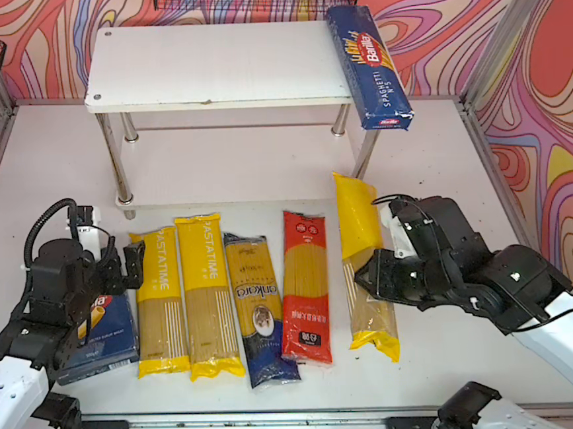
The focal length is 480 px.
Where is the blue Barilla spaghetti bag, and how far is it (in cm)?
(385, 108), 69.2 cm
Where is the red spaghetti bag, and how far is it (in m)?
(306, 317), 0.854 m
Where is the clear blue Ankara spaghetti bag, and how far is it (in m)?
(270, 353), 0.818 m
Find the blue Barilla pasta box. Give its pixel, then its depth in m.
(109, 336), 0.792 m
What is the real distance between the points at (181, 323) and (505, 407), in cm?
49.8
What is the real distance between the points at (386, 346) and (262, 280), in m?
0.279
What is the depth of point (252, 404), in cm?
78.9
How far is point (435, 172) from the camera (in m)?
1.107
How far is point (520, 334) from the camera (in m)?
0.490
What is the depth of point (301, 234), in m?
0.970
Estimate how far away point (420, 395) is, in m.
0.822
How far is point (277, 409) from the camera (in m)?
0.796
